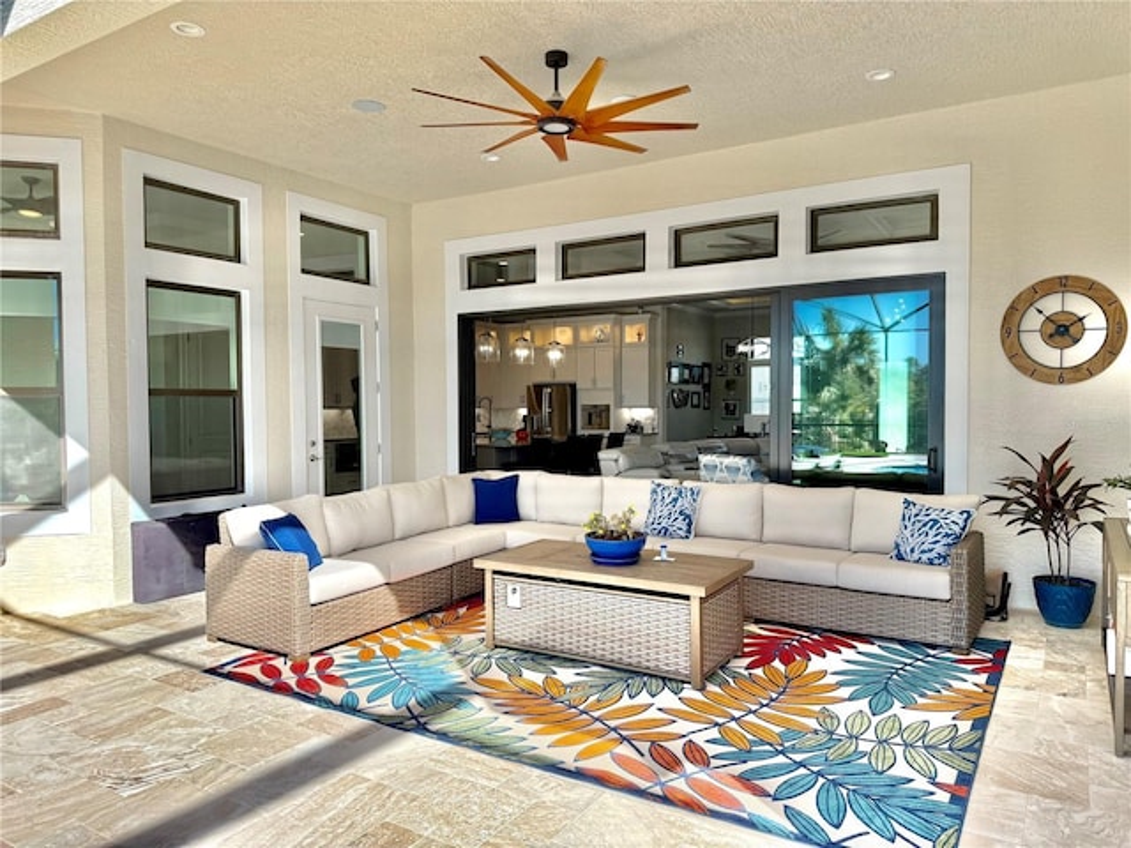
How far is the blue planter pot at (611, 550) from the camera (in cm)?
435.5
